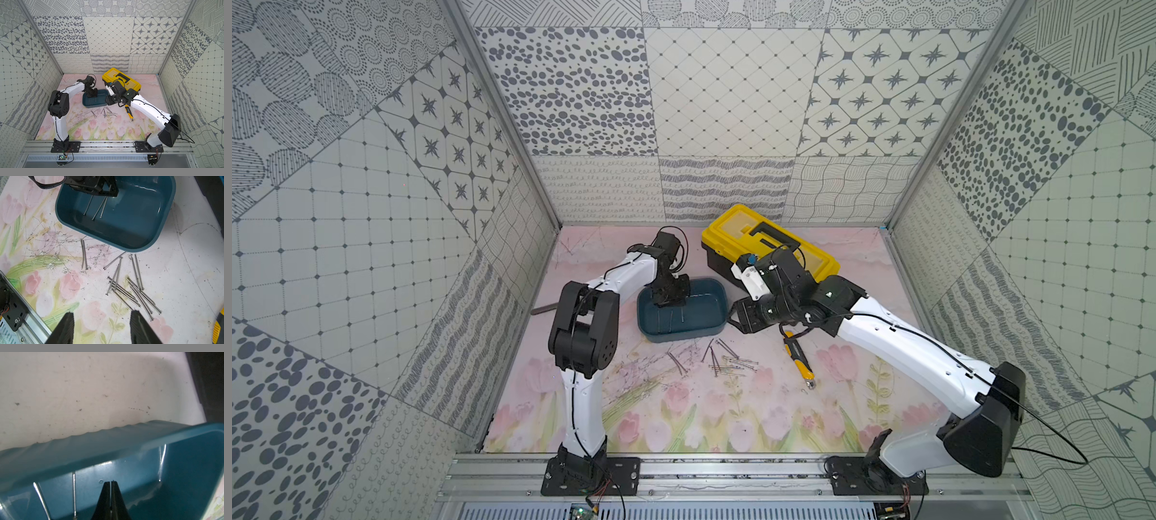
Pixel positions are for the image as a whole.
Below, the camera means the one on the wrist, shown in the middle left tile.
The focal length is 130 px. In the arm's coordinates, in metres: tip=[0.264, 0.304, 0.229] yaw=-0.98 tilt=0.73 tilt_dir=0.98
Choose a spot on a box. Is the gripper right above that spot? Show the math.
Box: at (97, 208)
Where the gripper would land: (132, 287)
Error right in the picture ≈ -0.084 m
Error up in the picture ≈ 0.186 m
Picture right, in the arm's axes = (cos(yaw), sin(yaw)) = (cos(-0.98), sin(-0.98)) = (0.557, -0.830)
Picture up, in the arm's axes = (-sin(yaw), cos(yaw)) = (0.830, 0.557)
Move = error right · picture right + error up · picture up = -0.084 · (0.557, -0.830) + 0.186 · (0.830, 0.557) = (0.108, 0.173) m
New position = tip + move = (0.264, 0.304) + (0.108, 0.173) = (0.372, 0.477) m
Distance to move = √(0.108² + 0.173²) = 0.204 m
Lined up (within 0.02 m)? 0.204 ≥ 0.02, so no
